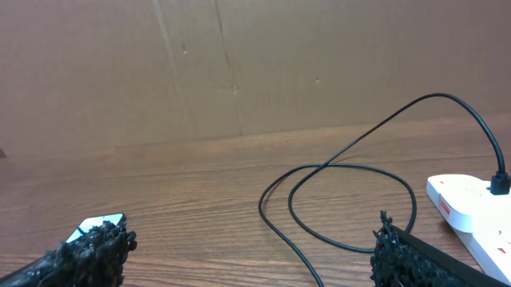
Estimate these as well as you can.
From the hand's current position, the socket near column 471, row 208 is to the right.
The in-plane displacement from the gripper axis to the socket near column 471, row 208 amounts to 216 mm right and 95 mm down.
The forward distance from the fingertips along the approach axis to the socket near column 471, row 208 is 135 mm.
